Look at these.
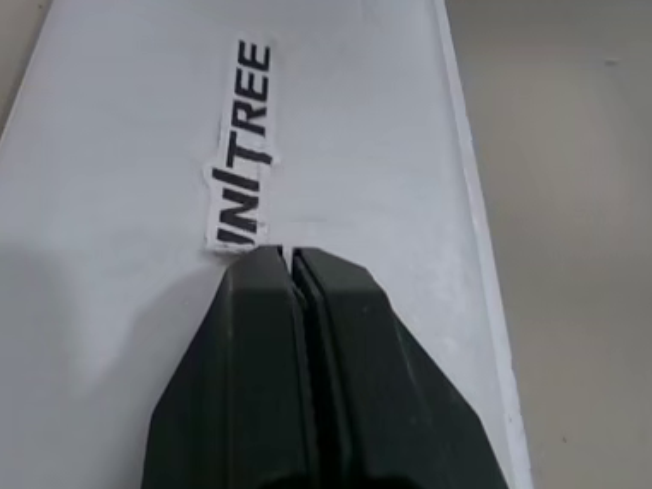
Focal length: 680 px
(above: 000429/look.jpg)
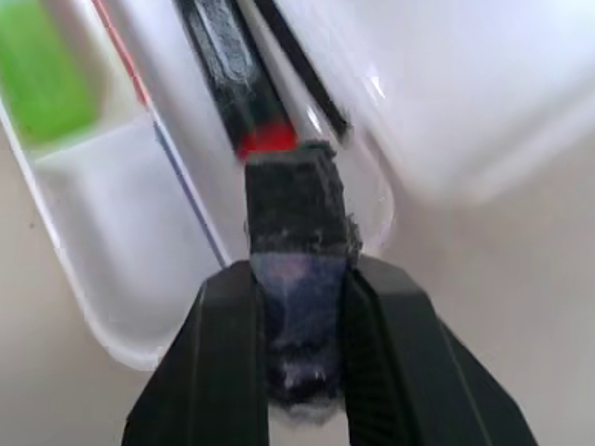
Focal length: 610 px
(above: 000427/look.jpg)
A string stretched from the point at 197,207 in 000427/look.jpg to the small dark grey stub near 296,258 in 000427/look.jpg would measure 9 cm.
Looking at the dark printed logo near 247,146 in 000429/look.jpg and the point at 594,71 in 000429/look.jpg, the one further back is the point at 594,71 in 000429/look.jpg.
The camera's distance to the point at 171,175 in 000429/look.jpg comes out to 11 cm.
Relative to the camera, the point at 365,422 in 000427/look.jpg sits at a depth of 8 cm.
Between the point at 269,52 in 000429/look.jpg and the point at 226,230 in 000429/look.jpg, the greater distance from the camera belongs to the point at 269,52 in 000429/look.jpg.
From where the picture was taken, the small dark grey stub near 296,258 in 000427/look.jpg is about 9 cm away.
